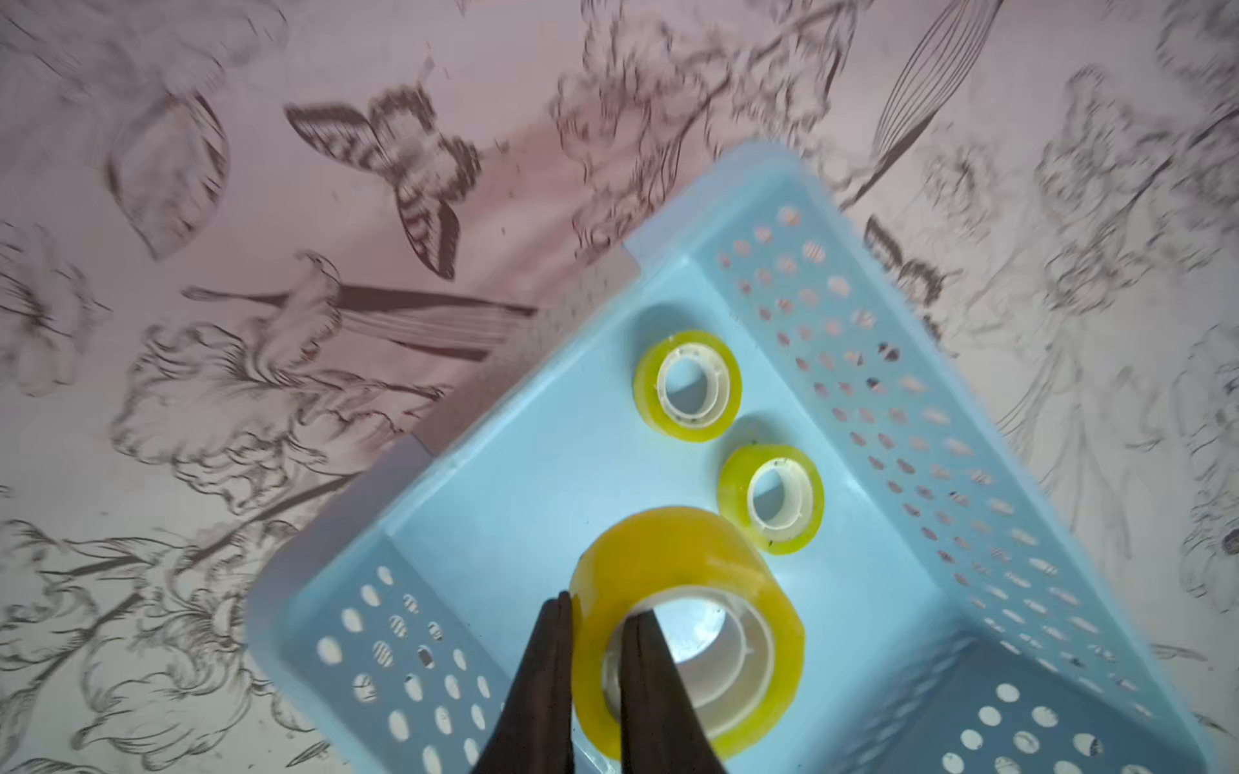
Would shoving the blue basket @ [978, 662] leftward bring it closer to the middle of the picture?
Yes
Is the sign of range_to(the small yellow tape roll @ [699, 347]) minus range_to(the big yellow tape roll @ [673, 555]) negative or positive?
Positive
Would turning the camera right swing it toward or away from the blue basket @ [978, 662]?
Toward
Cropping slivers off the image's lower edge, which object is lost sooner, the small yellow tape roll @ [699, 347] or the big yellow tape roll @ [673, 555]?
The big yellow tape roll
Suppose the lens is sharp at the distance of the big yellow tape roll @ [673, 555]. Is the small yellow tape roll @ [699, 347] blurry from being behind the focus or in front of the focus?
Behind the focus
